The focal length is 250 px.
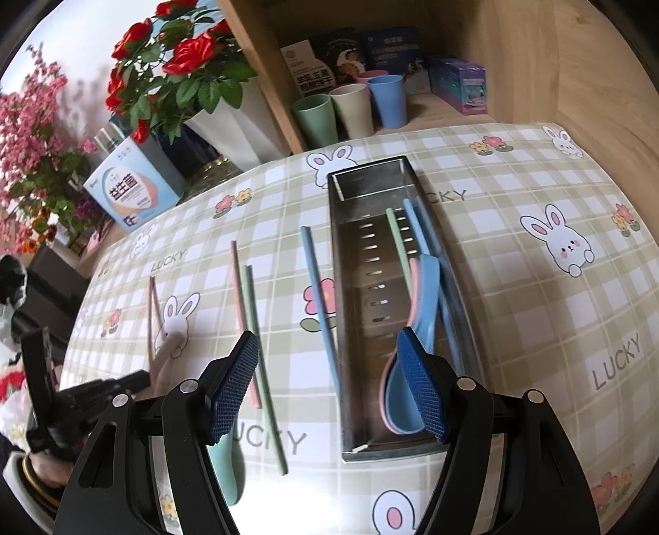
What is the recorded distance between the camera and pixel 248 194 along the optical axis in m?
0.395

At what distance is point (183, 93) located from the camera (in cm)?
25.3

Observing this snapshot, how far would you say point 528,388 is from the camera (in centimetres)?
13.1

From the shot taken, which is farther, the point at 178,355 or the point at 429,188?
the point at 429,188

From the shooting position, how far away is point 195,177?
611 millimetres

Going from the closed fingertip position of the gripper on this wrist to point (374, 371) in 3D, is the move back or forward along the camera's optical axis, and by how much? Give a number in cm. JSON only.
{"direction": "forward", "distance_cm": 5.5}

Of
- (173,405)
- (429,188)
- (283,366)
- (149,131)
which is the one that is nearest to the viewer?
(173,405)

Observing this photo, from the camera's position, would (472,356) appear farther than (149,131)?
No

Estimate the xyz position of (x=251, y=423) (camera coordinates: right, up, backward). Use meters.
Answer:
(-0.064, -0.130, -0.186)

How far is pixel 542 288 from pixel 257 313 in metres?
0.279

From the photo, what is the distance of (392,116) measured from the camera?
16.08 inches

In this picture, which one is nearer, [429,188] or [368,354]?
[368,354]

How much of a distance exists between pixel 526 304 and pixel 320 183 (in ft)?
0.979

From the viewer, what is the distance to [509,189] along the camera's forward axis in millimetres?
239

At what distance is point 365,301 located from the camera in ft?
0.727

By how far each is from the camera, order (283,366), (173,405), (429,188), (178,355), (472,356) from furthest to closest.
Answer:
(429,188)
(178,355)
(283,366)
(472,356)
(173,405)

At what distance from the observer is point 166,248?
0.399 meters

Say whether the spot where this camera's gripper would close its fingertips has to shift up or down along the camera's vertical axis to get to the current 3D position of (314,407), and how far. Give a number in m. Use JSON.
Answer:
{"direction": "down", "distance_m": 0.070}

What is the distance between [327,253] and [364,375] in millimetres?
133

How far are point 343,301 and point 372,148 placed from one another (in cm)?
28.1

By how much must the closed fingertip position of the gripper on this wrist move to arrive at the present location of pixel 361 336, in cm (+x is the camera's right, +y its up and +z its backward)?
(2.9, -1.6, -7.6)

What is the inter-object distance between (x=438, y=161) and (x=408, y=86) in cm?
39.1

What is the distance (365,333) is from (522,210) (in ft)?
0.741

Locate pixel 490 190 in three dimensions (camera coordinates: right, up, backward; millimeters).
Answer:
(198, 99, -247)

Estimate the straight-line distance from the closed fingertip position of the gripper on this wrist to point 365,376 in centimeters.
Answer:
7.6

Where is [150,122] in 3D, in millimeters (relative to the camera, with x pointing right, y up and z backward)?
(-301, 260, -303)

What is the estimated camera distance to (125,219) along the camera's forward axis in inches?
22.75
